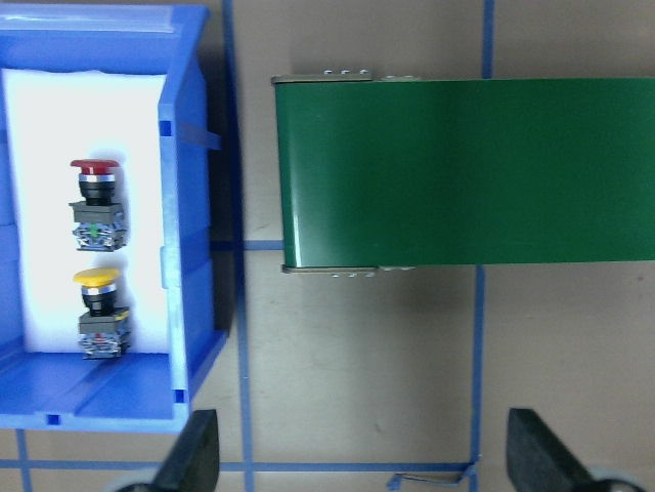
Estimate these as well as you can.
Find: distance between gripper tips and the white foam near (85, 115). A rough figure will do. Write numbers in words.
Thirty-nine centimetres.

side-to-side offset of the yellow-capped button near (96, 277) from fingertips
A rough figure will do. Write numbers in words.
Left: twenty-two centimetres.

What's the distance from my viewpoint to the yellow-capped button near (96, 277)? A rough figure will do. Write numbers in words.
Forty-one centimetres.

